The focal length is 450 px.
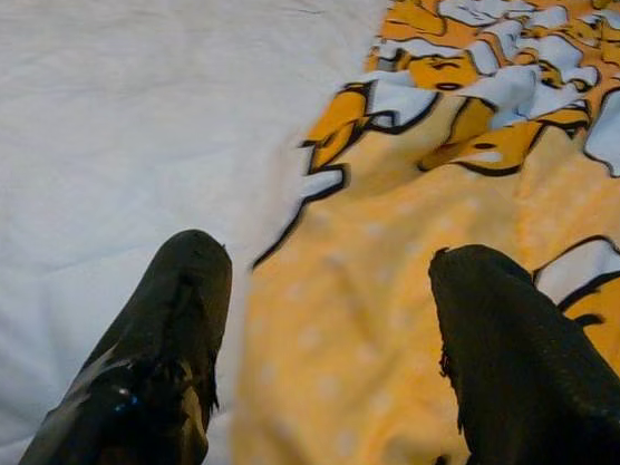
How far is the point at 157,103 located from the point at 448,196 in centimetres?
29.9

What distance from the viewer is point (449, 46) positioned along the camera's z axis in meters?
0.562

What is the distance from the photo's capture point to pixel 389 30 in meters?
0.607

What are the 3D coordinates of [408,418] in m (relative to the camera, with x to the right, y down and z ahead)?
(0.046, 0.088, 0.216)

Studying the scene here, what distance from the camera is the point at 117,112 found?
423 millimetres

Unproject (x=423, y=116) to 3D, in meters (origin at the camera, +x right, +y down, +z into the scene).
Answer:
(0.078, -0.080, 0.311)

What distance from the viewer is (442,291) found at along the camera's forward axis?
0.103 metres

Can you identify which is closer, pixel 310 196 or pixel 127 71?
pixel 310 196

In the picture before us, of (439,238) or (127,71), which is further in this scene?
(127,71)

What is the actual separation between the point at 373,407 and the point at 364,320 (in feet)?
0.139

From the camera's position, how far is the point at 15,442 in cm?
28.3

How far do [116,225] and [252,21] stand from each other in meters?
0.418

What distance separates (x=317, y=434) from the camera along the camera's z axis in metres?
0.210

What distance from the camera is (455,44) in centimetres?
57.3

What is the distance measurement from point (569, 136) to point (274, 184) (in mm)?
251

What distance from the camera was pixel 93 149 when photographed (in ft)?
1.239

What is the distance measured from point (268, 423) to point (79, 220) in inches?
8.05

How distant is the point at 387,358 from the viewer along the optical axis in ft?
0.756

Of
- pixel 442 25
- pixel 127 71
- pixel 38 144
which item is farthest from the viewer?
pixel 442 25

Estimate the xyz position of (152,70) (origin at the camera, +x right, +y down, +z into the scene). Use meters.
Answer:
(-0.174, -0.178, 0.488)

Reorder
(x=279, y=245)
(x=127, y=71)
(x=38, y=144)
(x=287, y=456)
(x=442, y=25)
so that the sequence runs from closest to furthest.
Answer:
(x=287, y=456), (x=279, y=245), (x=38, y=144), (x=127, y=71), (x=442, y=25)

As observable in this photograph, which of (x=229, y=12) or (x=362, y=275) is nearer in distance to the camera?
(x=362, y=275)

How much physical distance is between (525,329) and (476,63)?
51.6 centimetres
